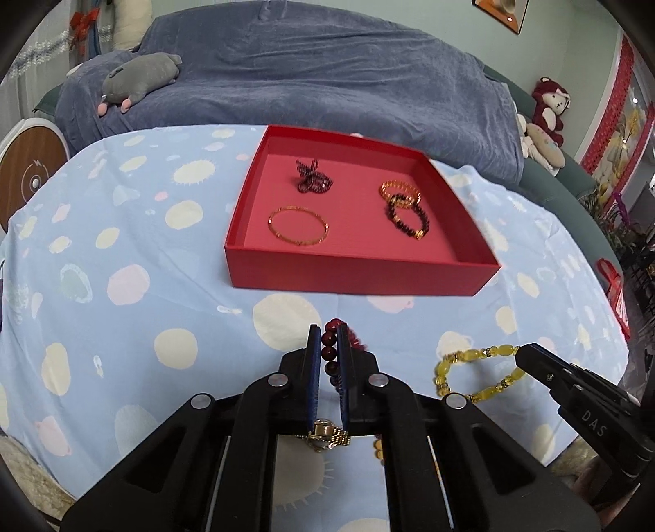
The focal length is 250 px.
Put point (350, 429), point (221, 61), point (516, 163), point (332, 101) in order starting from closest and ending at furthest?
1. point (350, 429)
2. point (332, 101)
3. point (221, 61)
4. point (516, 163)

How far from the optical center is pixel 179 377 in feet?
0.450

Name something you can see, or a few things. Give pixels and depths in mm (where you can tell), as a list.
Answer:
- red tray (360,269): 183 mm
- yellow bead bracelet (479,373)

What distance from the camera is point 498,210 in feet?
1.280

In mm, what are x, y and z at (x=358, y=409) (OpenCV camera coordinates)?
(9, 43, 66)

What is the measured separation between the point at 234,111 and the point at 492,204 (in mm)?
803

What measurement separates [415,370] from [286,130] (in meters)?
0.327

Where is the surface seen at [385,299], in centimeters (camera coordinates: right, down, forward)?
(5.0, 2.9, 21.3)

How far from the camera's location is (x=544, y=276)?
0.295 metres

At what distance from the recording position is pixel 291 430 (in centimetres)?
6.1

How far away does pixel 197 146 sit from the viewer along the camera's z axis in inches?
13.29

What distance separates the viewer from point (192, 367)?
0.144m

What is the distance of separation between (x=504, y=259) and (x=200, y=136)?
0.531 meters

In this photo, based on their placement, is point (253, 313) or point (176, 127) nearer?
point (253, 313)

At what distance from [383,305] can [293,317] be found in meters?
0.077

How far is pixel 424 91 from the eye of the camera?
97.5cm

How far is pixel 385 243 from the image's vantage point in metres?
0.260

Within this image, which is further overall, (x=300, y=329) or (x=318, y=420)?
(x=300, y=329)
